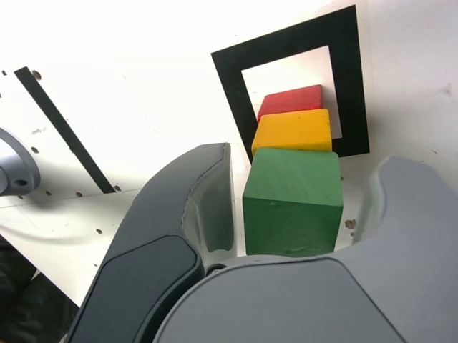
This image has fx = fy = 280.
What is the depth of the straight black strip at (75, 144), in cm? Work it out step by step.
Real size ≈ 14.9 cm
Edge pixels: (20, 69), (110, 192)
Size in pixels = √((110 - 20)² + (192 - 69)²) = 152 px
Distance from the camera = focal length · real size / size in pixels = 280 · 14.9 / 152 = 27.4 cm
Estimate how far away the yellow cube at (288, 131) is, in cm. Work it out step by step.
Real size ≈ 3.8 cm
Edge pixels: (256, 134), (330, 129)
Size in pixels = √((330 - 256)² + (134 - 129)²) = 74 px
Distance from the camera = focal length · real size / size in pixels = 280 · 3.8 / 74 = 14.4 cm
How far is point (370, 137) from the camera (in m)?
0.21
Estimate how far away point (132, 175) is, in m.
0.30
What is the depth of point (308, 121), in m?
0.15
